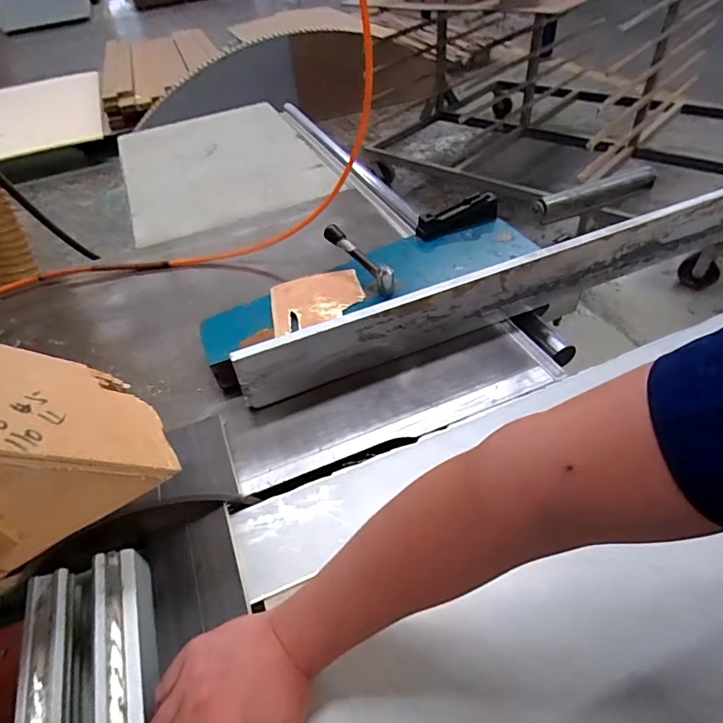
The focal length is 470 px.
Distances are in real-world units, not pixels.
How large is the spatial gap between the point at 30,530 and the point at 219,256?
633 millimetres

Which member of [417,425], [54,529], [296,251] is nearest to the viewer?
[54,529]

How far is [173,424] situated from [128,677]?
0.31 m

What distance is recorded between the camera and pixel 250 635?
367 millimetres

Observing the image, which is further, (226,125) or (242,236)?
(226,125)

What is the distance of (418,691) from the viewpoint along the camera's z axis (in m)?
0.38

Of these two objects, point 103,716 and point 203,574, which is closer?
point 103,716

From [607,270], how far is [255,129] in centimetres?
108.7

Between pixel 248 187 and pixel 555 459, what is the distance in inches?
40.75

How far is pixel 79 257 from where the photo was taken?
129.5 cm

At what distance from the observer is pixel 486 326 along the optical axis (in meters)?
0.69

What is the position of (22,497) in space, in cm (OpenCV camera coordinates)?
(-23.4, 9.4, 31.1)

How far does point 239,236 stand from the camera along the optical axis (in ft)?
3.06

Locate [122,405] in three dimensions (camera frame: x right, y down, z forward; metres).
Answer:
(-0.220, 0.041, 0.418)

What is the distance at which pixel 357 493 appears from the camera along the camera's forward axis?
515mm

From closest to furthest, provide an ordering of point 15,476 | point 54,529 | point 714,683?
point 15,476, point 54,529, point 714,683

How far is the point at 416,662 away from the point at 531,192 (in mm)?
2340

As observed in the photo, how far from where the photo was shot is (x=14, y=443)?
0.985 feet

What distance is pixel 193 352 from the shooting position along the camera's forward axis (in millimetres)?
683

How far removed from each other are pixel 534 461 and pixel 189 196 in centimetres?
107.2

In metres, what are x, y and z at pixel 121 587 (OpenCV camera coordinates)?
(-0.210, 0.197, 0.398)

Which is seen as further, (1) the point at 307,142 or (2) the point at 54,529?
(1) the point at 307,142

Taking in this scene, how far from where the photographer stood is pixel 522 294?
0.68m
